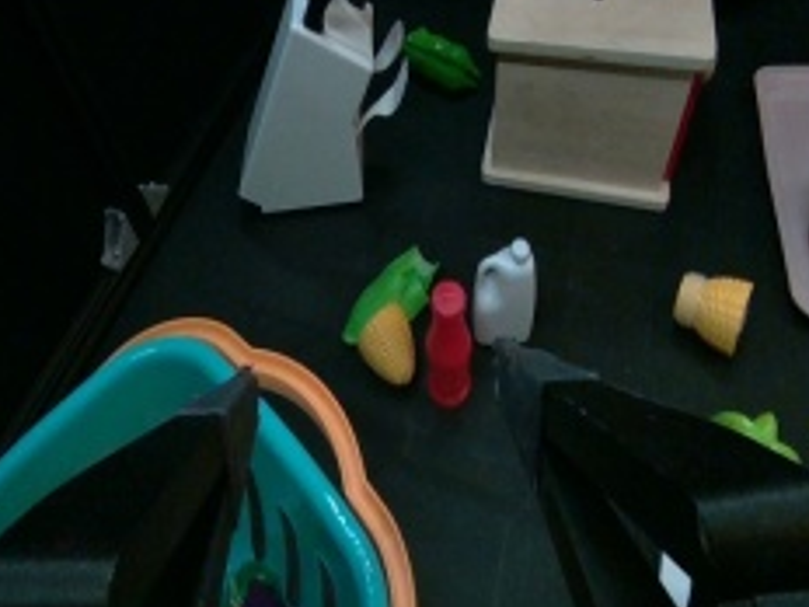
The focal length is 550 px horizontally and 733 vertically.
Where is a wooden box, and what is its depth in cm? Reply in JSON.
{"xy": [605, 33], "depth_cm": 34.7}
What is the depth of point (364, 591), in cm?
17.0
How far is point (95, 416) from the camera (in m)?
0.227
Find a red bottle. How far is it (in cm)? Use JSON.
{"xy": [448, 340], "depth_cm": 29.6}
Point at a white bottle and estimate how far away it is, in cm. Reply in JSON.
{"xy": [503, 301], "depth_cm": 32.5}
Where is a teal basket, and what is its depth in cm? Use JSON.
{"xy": [294, 521], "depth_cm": 21.7}
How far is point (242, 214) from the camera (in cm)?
42.8
